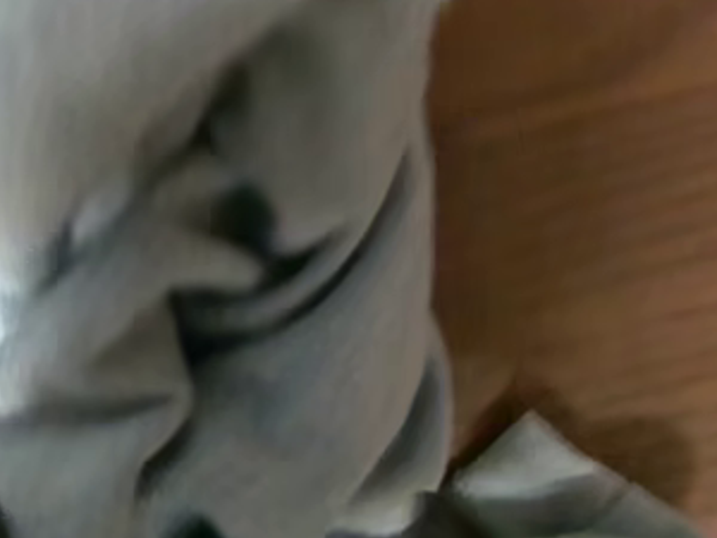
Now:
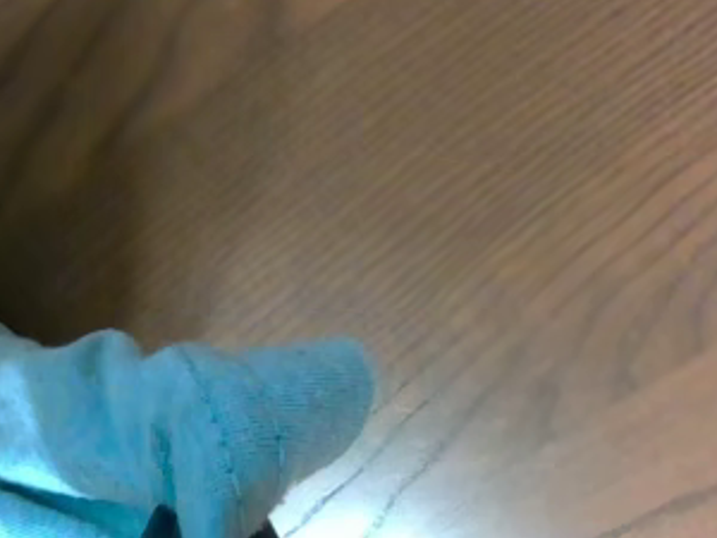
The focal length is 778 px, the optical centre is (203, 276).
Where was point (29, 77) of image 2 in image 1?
out of view
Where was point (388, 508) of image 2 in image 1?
out of view
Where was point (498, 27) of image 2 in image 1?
out of view
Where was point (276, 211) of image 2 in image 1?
out of view
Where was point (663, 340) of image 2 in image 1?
out of view
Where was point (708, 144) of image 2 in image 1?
out of view
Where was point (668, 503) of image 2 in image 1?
out of view
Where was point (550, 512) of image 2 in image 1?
out of view
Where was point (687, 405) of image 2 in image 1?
out of view
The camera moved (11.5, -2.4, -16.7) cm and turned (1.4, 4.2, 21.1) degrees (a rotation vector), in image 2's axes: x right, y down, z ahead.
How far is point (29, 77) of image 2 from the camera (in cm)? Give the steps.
Match in image 1: out of view, so can't triangulate
Depth: about 27.2 cm
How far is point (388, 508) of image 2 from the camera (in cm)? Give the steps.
Match in image 1: out of view, so can't triangulate
Depth: about 29.6 cm
